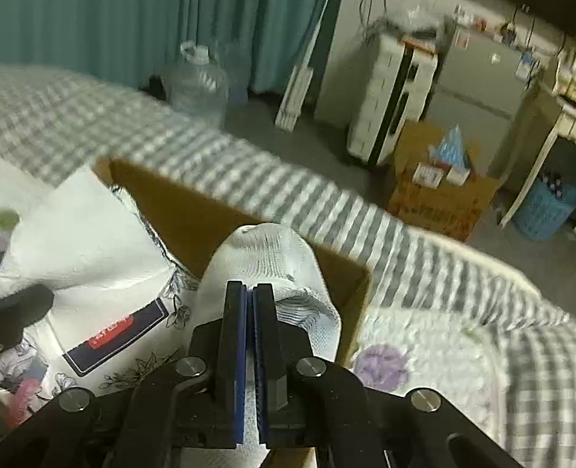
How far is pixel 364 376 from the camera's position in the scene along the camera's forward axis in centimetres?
26.5

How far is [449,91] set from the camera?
4.553 ft

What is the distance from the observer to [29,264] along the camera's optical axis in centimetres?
11.9

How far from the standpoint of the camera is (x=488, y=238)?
156.4cm

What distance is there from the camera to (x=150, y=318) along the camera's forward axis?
15.5cm

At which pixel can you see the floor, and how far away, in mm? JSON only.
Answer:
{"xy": [531, 255], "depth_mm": 1544}

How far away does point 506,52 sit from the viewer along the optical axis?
1225 millimetres

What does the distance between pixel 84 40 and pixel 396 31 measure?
1347 mm

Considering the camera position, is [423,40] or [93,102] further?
[423,40]

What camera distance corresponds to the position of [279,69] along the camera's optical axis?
6.510ft

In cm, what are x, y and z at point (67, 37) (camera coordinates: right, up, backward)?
(-85.8, 76.5, -111.9)

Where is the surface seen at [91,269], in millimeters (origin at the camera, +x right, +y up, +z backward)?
(-81, -16, -139)

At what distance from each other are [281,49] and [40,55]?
130.4 centimetres

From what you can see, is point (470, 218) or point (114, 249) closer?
point (114, 249)

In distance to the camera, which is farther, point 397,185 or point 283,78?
point 283,78

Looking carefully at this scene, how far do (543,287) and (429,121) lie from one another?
0.932 m

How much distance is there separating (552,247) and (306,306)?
6.778 feet

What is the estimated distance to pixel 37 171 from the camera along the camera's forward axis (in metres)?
0.316

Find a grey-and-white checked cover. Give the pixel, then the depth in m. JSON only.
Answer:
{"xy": [188, 147], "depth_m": 0.396}
